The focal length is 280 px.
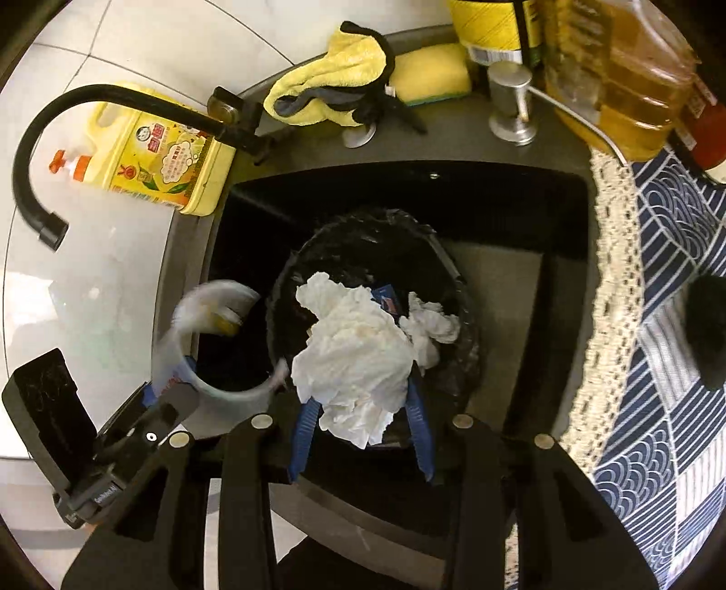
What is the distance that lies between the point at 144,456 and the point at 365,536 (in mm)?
205

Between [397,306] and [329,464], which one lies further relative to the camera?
[397,306]

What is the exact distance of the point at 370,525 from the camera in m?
0.19

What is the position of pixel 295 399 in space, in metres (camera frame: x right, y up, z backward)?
(-0.021, -0.034, -0.091)

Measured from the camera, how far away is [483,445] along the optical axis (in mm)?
65

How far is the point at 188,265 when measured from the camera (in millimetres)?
371

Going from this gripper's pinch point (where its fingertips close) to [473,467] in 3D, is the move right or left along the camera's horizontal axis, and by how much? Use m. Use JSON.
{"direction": "right", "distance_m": 0.028}

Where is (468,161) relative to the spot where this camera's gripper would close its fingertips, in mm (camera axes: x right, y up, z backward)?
(82, 141, -52)

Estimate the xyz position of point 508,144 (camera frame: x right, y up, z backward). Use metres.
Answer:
(0.113, 0.117, -0.163)

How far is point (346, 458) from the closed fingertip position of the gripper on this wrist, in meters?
0.19

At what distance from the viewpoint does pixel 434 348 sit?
29.5cm

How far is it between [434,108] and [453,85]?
29 mm

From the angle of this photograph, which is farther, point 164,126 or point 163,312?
point 163,312

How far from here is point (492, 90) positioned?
0.424 feet

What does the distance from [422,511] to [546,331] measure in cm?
24.5

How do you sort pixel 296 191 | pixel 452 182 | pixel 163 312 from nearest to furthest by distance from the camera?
pixel 452 182, pixel 296 191, pixel 163 312

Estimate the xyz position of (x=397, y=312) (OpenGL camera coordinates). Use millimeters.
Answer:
(53, -17, -376)

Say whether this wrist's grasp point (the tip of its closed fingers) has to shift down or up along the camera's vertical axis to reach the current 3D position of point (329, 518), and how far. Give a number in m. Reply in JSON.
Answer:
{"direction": "down", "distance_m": 0.177}

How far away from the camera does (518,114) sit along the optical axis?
133 millimetres

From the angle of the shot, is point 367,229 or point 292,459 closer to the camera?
point 292,459

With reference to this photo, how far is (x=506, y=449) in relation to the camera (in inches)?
2.68

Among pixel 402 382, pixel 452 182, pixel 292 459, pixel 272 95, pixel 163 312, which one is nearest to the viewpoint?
pixel 292 459

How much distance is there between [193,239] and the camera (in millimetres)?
371

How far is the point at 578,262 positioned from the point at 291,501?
429 mm

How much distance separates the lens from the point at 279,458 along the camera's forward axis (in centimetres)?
6.7

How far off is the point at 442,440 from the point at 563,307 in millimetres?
300

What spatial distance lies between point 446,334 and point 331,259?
172 millimetres
